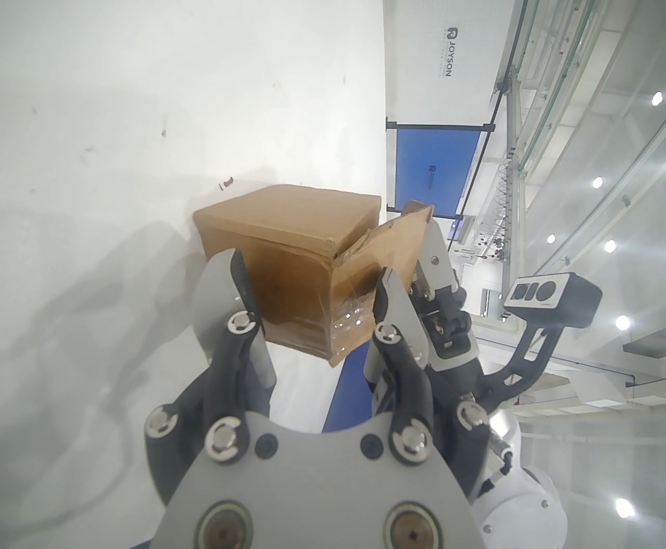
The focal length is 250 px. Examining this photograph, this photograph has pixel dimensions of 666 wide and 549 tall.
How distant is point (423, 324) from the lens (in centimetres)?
18.5

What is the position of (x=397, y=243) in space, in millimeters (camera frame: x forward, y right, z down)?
(133, 40, -16)

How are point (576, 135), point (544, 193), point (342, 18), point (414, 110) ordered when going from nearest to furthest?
point (342, 18)
point (414, 110)
point (576, 135)
point (544, 193)

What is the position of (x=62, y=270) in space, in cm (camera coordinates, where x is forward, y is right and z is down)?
(8.3, -9.3, -0.1)

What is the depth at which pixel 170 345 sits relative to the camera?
0.435ft

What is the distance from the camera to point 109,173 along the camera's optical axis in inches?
3.55

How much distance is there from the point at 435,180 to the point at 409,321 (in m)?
3.741

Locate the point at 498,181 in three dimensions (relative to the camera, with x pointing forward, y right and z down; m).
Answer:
(5.275, 3.812, -2.028)

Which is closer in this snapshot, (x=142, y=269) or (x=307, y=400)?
(x=142, y=269)

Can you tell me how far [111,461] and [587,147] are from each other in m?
6.325

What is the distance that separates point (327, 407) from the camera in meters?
0.531

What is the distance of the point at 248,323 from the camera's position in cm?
9.2

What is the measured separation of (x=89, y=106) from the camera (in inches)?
3.10

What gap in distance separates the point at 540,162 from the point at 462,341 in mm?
6615

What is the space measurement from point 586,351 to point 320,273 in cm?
689.6

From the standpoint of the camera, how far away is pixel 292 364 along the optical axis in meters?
0.298

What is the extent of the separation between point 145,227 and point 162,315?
0.147 ft

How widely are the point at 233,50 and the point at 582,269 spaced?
6457mm

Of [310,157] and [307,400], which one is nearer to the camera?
[310,157]

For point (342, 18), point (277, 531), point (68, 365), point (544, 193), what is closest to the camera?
point (277, 531)

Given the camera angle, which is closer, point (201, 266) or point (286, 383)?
point (201, 266)

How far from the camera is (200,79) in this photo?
0.378 feet

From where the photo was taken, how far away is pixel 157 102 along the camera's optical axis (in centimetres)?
10.0
